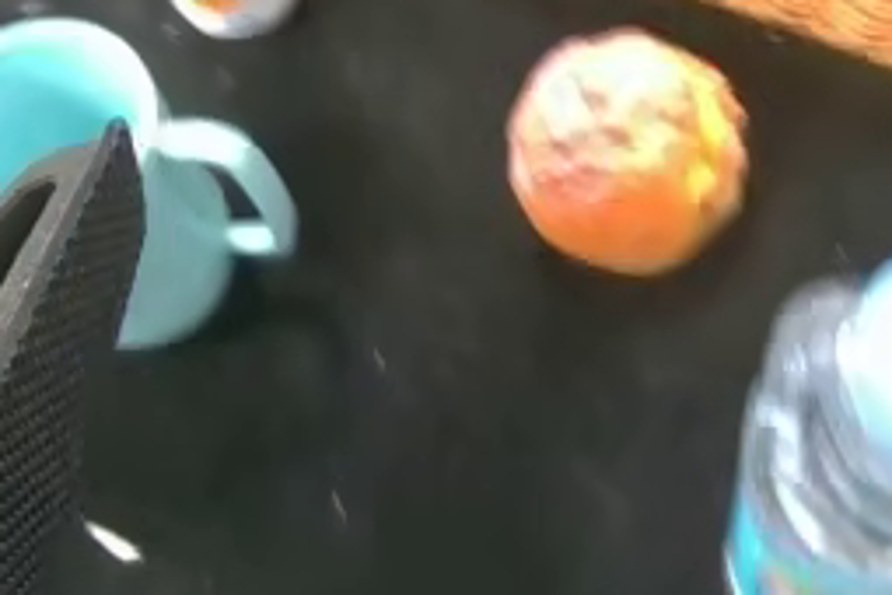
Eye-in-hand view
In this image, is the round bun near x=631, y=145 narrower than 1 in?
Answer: No.
